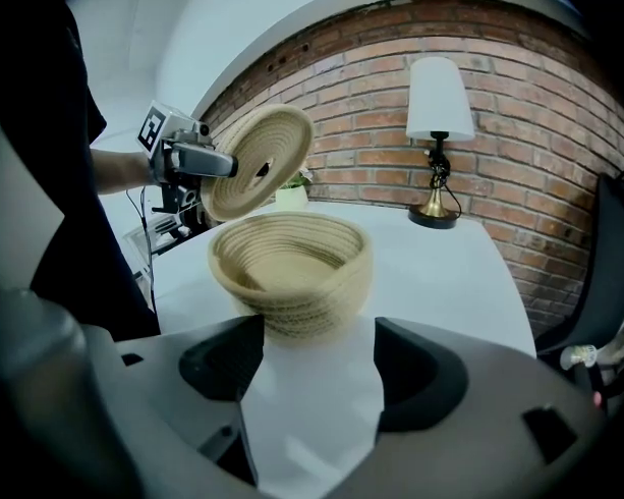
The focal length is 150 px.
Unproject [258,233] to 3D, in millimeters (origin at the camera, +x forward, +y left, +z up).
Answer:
(249, 90, 26)

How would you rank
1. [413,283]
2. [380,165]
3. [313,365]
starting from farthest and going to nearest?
1. [380,165]
2. [413,283]
3. [313,365]

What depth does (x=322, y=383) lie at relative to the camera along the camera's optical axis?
0.113 meters

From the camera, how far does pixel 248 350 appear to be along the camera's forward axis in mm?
75

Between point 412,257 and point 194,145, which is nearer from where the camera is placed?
point 194,145

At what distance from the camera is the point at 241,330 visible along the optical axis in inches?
2.78

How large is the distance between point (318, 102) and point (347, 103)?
0.389ft

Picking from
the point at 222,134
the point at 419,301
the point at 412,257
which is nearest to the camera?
the point at 419,301

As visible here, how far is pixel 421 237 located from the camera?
0.953 feet

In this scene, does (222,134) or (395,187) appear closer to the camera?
(395,187)

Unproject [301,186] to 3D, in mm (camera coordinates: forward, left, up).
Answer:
(567, 40, 242)

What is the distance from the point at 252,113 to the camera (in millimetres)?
136

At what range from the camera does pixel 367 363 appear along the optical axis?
0.122 m

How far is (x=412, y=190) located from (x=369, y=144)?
206mm

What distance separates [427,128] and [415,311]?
0.338 m

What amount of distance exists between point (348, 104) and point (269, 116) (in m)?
0.425

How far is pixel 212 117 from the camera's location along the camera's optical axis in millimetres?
777

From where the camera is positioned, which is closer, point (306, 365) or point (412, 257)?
point (306, 365)

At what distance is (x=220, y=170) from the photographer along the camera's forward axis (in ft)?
0.465

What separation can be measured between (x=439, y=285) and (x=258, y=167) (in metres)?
0.321

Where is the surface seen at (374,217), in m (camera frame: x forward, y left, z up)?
(0.416, -0.178, 0.091)

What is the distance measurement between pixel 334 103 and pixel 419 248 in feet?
1.750

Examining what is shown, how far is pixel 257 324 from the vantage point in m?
0.086
